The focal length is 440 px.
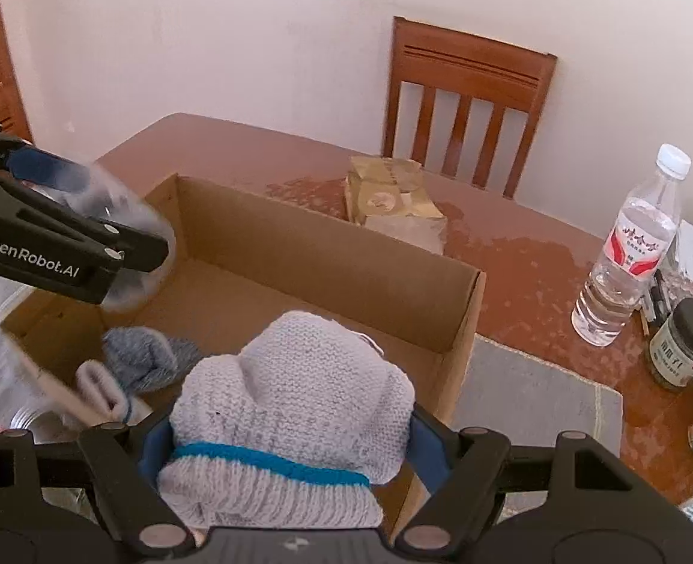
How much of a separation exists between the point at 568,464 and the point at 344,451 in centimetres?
5.7

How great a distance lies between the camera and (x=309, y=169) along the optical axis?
607 mm

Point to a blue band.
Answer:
(271,463)

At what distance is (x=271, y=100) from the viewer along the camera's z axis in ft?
4.02

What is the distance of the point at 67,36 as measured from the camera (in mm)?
1293

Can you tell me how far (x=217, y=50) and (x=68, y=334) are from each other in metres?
1.14

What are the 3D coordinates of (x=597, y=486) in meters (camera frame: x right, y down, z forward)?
(0.052, 0.040, 0.073)

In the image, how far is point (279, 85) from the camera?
46.53 inches

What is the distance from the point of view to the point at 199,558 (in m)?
0.05

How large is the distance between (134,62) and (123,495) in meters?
1.61

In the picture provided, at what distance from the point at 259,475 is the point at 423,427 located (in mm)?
45

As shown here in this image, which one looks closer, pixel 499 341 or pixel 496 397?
pixel 496 397

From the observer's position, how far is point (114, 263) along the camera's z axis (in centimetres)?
13.9

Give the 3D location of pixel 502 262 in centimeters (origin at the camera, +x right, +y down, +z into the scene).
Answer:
(18.5, -2.4, 50.6)

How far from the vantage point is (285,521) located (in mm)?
93

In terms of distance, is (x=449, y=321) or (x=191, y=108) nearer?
(x=449, y=321)

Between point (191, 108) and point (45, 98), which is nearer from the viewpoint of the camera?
point (191, 108)

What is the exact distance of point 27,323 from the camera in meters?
0.26
